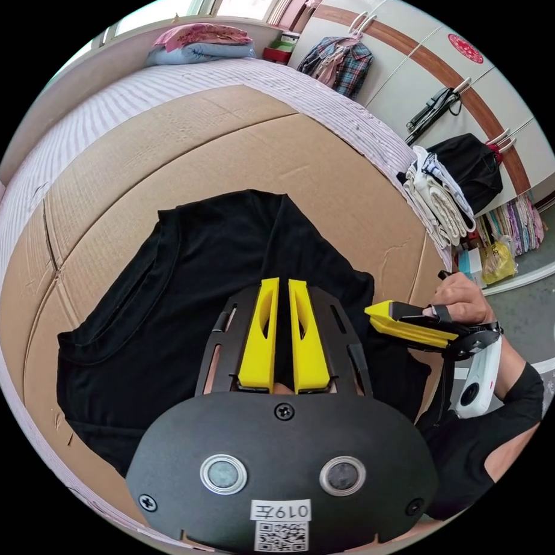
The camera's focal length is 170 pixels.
From where the picture was taken, the spot at pixel 331,136 is about 48.3 cm away.
The spot at pixel 270,202 sits 31.6 cm from the camera.
Measured in 3D, the distance from the spot at pixel 218,189 to the spot at pixel 398,278 is 49.4 cm.
In this image, the depth of the spot at pixel 148,255 is roughly 24.0 cm.
The distance between the lens and the spot at pixel 305,202 is 36.1 cm.
The distance from the camera to the spot at pixel 398,278 minus the distance to the spot at pixel 203,151 comes out to 6.8 cm.
